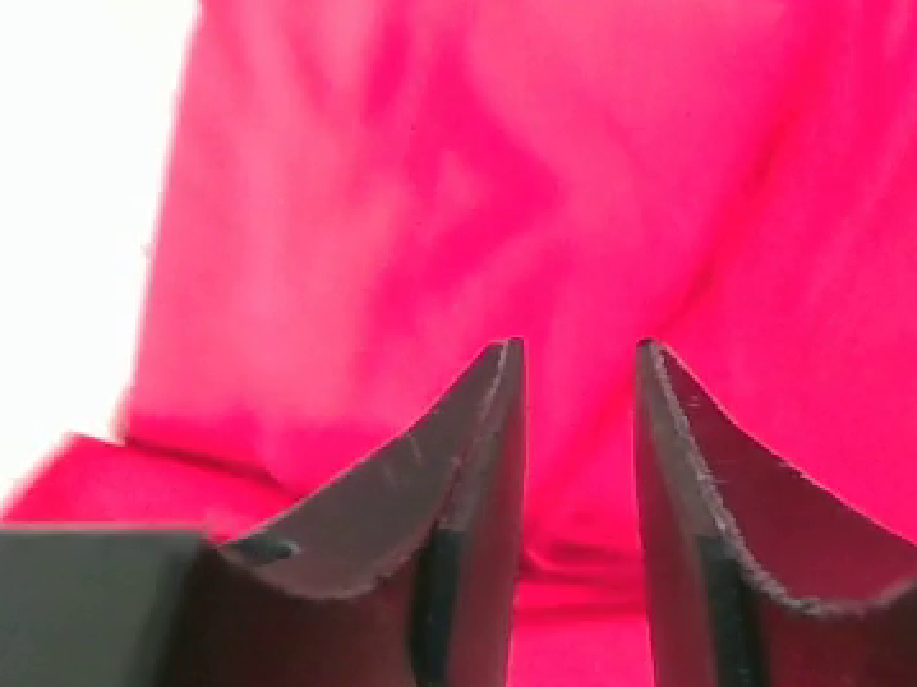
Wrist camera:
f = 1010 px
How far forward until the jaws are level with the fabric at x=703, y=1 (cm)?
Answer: 10.2 centimeters
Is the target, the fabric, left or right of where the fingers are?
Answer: right
